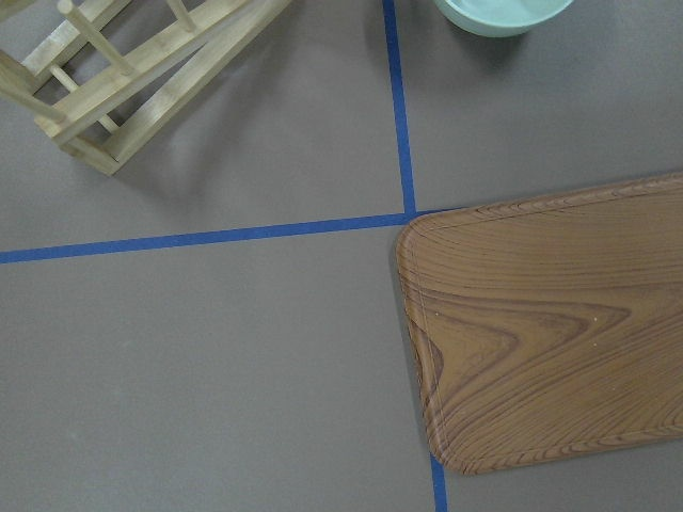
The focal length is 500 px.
Roughly how far is point column 31, row 421 from point column 116, row 496 in the actual scene?
Looks like 9.6 cm.

Less than 30 cm between the lens and point column 126, row 376? Reply YES or NO.
NO.

Camera distance of point column 178, row 32?
Roughly 36.3 cm.

How far is it from point column 658, row 226 over to point column 126, row 376?
Approximately 46.4 cm.

